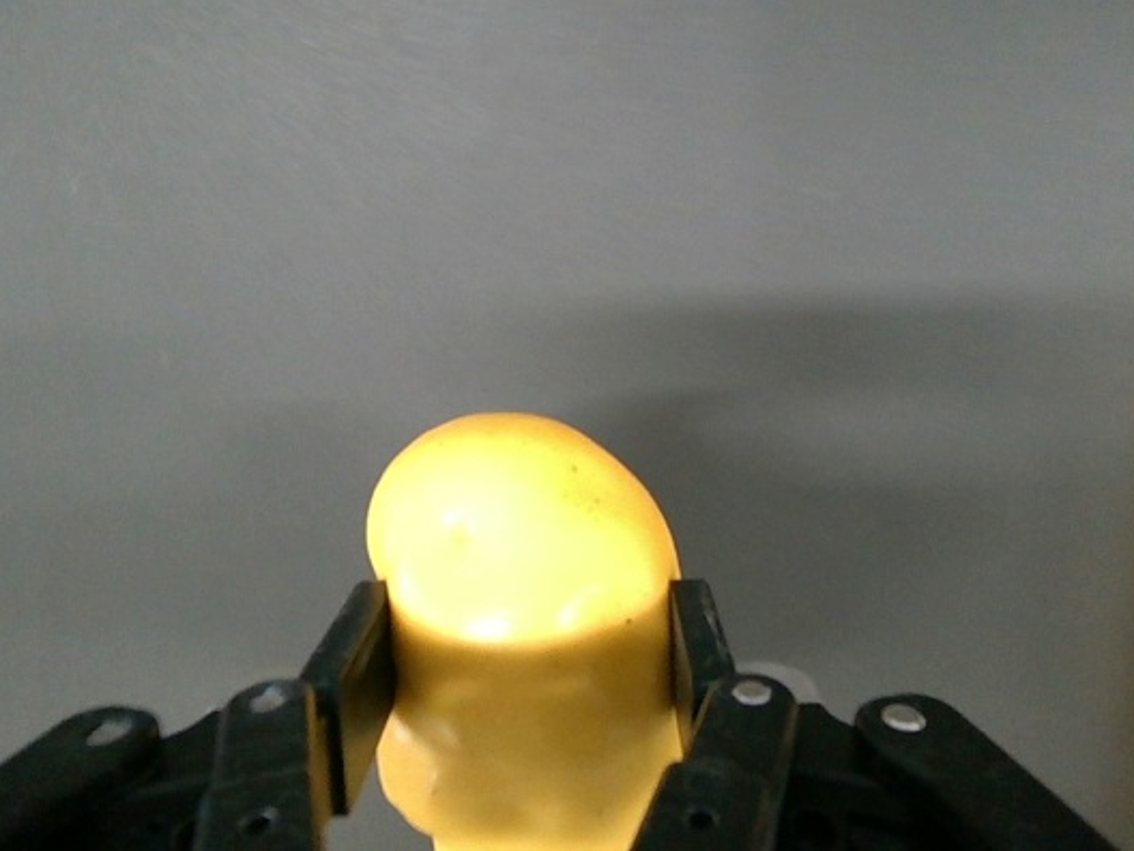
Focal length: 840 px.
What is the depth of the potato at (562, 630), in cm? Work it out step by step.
Actual size ≈ 4.9 cm
Edge pixels: (393, 640), (669, 625)
Apparent size = √((669 − 393)² + (640 − 625)²) = 276 px
Depth = focal length × actual size / apparent size = 840 × 4.9 / 276 = 14.9 cm
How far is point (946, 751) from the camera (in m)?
0.101
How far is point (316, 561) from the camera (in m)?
0.280
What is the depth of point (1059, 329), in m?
0.259
